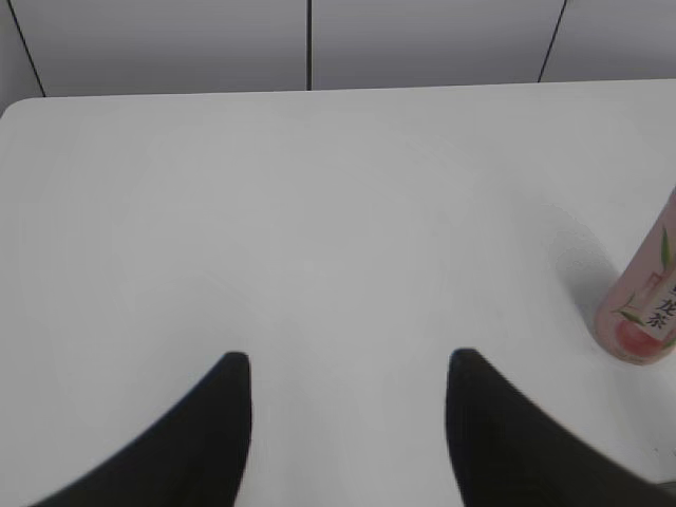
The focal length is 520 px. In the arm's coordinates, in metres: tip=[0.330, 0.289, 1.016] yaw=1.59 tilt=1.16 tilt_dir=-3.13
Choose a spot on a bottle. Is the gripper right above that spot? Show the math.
Bottle: pixel (635, 322)
Where the gripper would land: below the picture
Gap right in the picture ~ 0.235 m
Gap up in the picture ~ 0.189 m
Picture right, in the arm's axes = (cos(yaw), sin(yaw)) = (cos(1.59), sin(1.59)) = (-0.019, 1.000)
Picture up, in the arm's axes = (-sin(yaw), cos(yaw)) = (-1.000, -0.019)
Move = gap right * picture right + gap up * picture up = 0.235 * (-0.019, 1.000) + 0.189 * (-1.000, -0.019) = (-0.193, 0.231) m
New position = tip + move = (0.330, 0.289) + (-0.193, 0.231) = (0.137, 0.520) m
Length of the move = sqrt((-0.193)**2 + 0.231**2) = 0.301 m
Lined up (within 0.02 m)? 0.301 >= 0.02, so no
